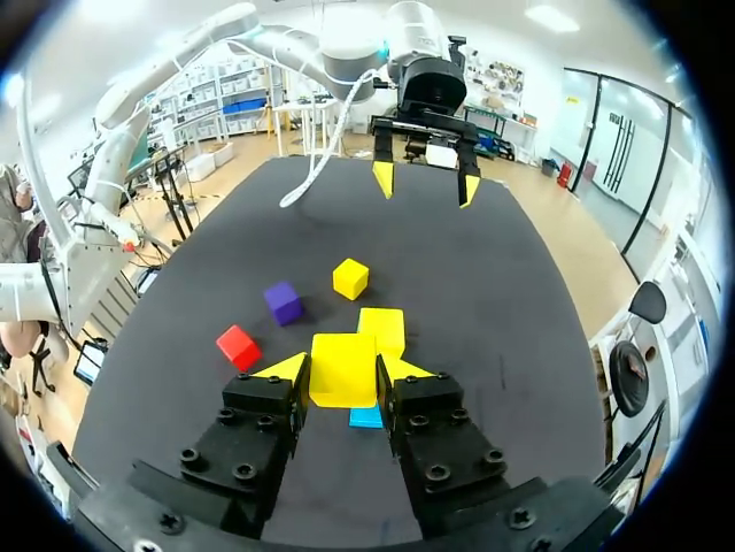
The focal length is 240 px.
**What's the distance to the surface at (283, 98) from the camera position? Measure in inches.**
133.7 in, roughly.

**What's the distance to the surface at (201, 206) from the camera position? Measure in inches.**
76.9 in, roughly.

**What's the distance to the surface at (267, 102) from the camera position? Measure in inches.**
133.2 in, roughly.

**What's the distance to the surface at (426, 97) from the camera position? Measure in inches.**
8.4 in, roughly.

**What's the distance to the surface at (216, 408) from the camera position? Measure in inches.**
7.1 in, roughly.

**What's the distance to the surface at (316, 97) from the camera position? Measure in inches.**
83.0 in, roughly.

